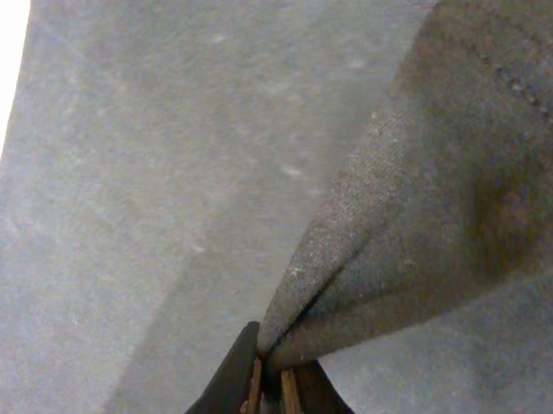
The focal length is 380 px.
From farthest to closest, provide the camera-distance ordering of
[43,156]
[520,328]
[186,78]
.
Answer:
[43,156], [186,78], [520,328]

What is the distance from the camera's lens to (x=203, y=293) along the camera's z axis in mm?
176

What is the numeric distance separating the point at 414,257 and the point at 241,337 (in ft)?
0.235

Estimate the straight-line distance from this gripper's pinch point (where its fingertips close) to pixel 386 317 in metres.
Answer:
0.061

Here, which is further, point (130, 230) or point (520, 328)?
point (130, 230)

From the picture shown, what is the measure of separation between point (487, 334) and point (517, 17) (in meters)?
0.099

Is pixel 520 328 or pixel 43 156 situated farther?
pixel 43 156

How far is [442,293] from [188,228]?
0.107 metres

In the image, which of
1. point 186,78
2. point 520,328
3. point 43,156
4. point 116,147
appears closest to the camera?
point 520,328

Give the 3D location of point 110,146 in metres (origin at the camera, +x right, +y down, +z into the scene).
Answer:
(-0.081, -0.029, 0.179)

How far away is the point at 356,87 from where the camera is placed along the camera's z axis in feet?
0.402

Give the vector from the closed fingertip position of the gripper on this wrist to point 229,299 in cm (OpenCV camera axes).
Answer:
(-1.9, 0.8, 7.5)

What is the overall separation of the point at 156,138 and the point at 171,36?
43 millimetres

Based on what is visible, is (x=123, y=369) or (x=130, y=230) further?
(x=123, y=369)

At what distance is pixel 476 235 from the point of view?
4.74 inches

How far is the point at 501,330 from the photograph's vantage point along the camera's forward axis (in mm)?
127

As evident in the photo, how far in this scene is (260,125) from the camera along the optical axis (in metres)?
0.141

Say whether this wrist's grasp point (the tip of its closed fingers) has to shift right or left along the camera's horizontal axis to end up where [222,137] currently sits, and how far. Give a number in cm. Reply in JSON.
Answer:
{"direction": "left", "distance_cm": 2.0}

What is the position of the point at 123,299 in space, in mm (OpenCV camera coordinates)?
(-82, 50, 200)

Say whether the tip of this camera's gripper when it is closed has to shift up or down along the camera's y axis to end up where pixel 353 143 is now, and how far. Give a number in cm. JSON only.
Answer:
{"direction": "up", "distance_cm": 5.6}

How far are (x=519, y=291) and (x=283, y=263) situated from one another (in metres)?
0.082

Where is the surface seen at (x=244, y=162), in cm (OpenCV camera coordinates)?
(-1.3, -1.8, 14.9)

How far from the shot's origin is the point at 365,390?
0.153 metres

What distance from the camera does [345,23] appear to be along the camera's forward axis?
11.7cm

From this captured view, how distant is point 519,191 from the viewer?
0.111 meters

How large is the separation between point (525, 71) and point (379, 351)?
106 millimetres

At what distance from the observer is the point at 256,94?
5.49 inches
